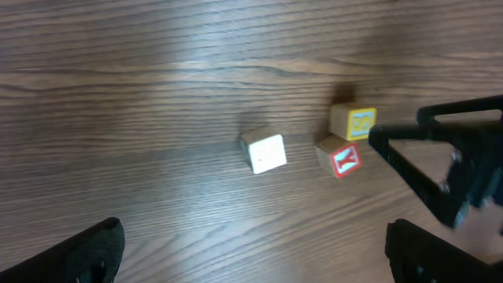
tool tip to the small wooden block at [338, 153], distance please
[inches] A rough figure will do.
7 inches.
